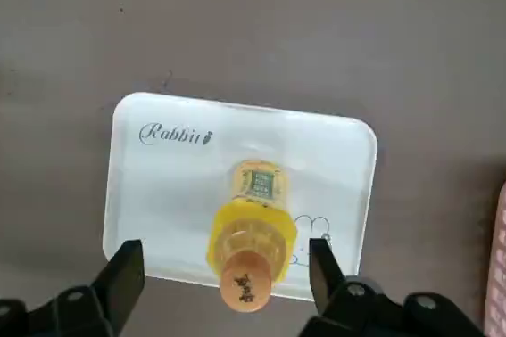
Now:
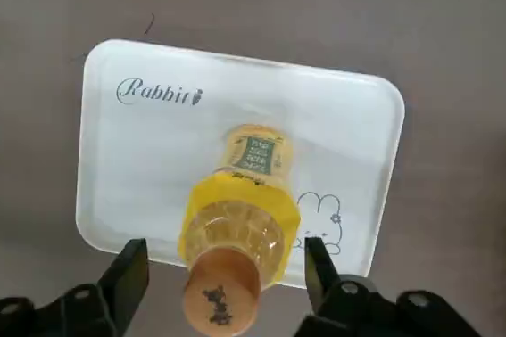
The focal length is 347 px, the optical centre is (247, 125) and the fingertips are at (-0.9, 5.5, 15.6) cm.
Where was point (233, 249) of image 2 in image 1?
[252, 251]
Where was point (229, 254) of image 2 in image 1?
[250, 253]
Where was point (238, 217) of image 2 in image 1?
[252, 231]
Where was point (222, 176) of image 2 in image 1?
[239, 202]
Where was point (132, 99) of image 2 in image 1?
[153, 140]
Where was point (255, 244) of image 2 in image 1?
[266, 250]
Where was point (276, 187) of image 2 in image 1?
[278, 209]
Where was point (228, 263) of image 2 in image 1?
[250, 259]
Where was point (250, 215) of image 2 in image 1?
[260, 229]
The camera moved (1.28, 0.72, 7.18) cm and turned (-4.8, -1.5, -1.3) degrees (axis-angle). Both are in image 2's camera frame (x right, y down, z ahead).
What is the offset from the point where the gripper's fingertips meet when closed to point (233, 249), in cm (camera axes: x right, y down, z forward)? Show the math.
Match in image 1: (252, 251)
Lens distortion: small
Without the rotation = (252, 251) rotated by (4.8, 1.5, 1.3) degrees = (258, 219)
Disparity in y = 219 - 249 = -30 px
Pixels from centre = 219 - 125 = 94 px
Depth = (focal length × move down - pixels from centre × move ahead) / disparity = (347 × 0.72 - 94 × 7.18) / (-30) = (249.84 - 674.92) / (-30) = -425.08 / (-30) = 14.2 cm
Right of the camera = (x - centre x) × depth / focal length = (233 - 247) × 14.2 / 347 = -0.6 cm
Down from the camera = (y - centre y) × depth / focal length = (249 - 125) × 14.2 / 347 = 5.1 cm
From the fingertips = (right, down, depth) - fingertips = (-0.6, 5.1, 14.2) - (-0.9, 5.5, 15.6) = (0.3, -0.4, -1.4) cm
Between the fingers? yes
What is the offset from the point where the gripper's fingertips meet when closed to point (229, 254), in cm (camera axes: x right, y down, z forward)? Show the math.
Match in image 1: (250, 253)
Lens distortion: small
Without the rotation = (250, 253) rotated by (4.8, 1.5, 1.3) degrees = (256, 221)
Disparity in y = 221 - 254 = -33 px
Pixels from centre = 221 - 125 = 96 px
Depth = (focal length × move down - pixels from centre × move ahead) / disparity = (347 × 0.72 - 96 × 7.18) / (-33) = (249.84 - 689.28) / (-33) = -439.44 / (-33) = 13.3 cm
Right of the camera = (x - centre x) × depth / focal length = (229 - 247) × 13.3 / 347 = -0.7 cm
Down from the camera = (y - centre y) × depth / focal length = (254 - 125) × 13.3 / 347 = 4.9 cm
From the fingertips = (right, down, depth) - fingertips = (-0.7, 4.9, 13.3) - (-0.9, 5.5, 15.6) = (0.2, -0.6, -2.3) cm
Between the fingers? yes
